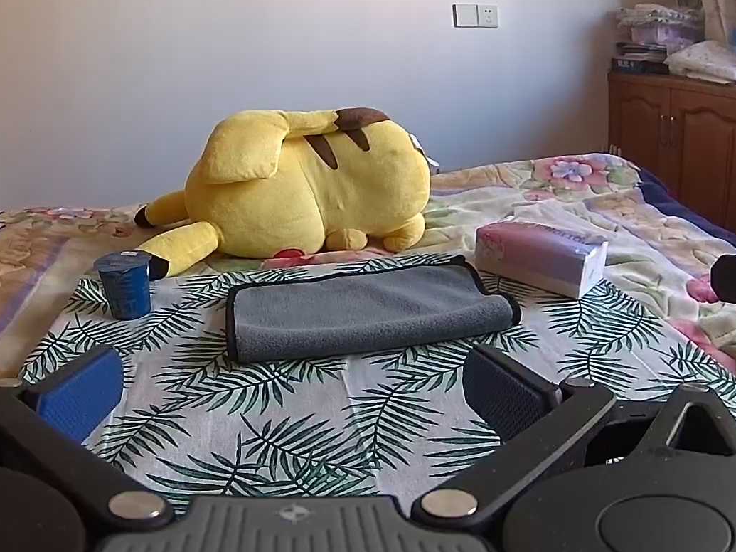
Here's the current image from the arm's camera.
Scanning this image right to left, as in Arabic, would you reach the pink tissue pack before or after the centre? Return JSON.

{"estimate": "before"}

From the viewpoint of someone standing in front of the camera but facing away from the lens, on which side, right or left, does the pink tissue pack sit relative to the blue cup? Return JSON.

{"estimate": "right"}

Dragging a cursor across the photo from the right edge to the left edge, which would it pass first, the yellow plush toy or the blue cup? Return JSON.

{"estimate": "the yellow plush toy"}

